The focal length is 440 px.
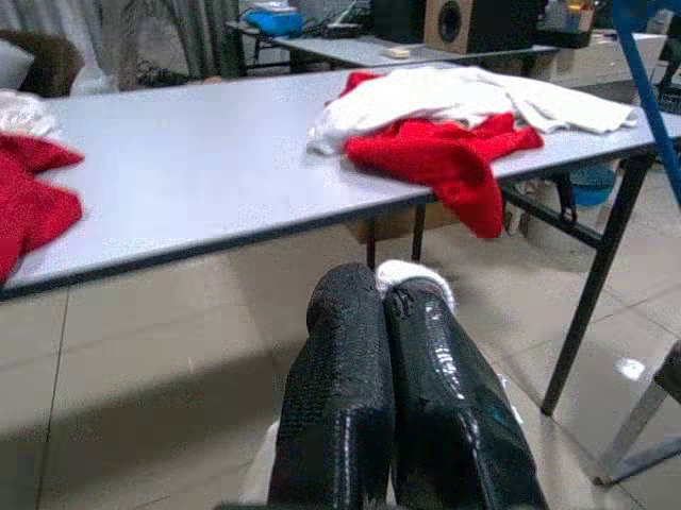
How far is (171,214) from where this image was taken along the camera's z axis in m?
0.446

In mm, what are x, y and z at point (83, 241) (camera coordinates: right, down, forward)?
(-244, -16, 403)

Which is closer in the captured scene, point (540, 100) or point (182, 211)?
point (182, 211)

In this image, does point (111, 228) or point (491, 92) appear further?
point (491, 92)

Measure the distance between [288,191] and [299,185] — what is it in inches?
0.74

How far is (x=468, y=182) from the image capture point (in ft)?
1.537

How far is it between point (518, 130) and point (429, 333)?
677mm

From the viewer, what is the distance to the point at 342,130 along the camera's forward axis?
558 millimetres

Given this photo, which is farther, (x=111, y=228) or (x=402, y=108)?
(x=402, y=108)

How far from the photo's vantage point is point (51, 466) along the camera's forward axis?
93.7 centimetres

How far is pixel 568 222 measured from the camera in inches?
35.51

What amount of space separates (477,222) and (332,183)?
0.172 meters

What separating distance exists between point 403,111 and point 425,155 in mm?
133

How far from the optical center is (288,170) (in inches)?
21.06

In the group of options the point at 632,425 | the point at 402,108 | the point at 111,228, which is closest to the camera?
the point at 111,228

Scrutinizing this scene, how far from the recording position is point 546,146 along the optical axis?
2.025 ft

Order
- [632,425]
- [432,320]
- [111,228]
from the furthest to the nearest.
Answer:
[632,425] > [111,228] > [432,320]

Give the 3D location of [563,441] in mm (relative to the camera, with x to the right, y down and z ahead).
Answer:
(524, 434, 1017)

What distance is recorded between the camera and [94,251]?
0.392m

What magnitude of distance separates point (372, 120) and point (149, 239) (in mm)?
322

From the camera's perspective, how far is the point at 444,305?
0.259 feet

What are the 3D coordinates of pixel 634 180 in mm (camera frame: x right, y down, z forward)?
(505, -137, 737)

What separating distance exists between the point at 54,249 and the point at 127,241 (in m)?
0.062
